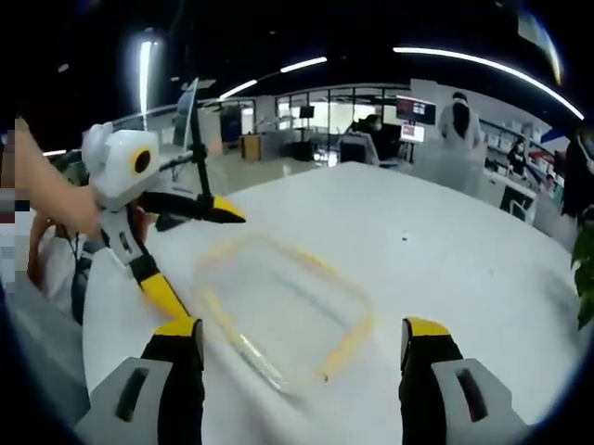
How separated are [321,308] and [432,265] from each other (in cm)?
21.4

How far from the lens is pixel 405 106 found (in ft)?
7.132

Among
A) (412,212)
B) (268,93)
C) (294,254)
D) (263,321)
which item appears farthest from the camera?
(268,93)

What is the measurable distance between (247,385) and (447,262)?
366 mm

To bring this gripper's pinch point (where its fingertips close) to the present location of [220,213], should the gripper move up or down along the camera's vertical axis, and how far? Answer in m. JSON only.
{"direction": "up", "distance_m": 0.074}

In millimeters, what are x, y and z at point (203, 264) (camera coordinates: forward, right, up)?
(304, -163, -62)

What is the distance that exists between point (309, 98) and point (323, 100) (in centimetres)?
39.2

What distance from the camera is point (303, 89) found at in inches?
176.46

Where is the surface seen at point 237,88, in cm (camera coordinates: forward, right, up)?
(438.1, -178.6, 401.2)

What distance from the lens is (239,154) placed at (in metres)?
4.922

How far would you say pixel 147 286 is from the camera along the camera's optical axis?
0.389 ft

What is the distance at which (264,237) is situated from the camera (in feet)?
1.229

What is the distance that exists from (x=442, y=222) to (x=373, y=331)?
0.393 m

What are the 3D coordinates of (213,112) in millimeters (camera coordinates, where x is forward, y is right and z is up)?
(4383, -2396, 3215)

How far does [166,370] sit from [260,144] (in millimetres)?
4910

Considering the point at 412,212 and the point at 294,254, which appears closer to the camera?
the point at 294,254

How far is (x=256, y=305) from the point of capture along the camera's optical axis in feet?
0.774

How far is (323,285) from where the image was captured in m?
0.267

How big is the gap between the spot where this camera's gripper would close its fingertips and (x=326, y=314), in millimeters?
109

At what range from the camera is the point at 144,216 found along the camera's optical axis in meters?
0.180

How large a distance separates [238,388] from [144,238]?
7.74 inches

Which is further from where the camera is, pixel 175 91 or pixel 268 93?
pixel 268 93

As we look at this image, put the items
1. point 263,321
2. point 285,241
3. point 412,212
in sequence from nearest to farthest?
point 263,321
point 285,241
point 412,212

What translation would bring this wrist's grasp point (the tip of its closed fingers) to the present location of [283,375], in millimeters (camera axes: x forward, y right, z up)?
(28, -27, -90)

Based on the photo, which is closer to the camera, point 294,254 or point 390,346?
point 390,346

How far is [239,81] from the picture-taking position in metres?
4.136

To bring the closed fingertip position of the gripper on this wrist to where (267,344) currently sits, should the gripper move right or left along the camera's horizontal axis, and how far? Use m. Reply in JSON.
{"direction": "left", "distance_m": 0.046}
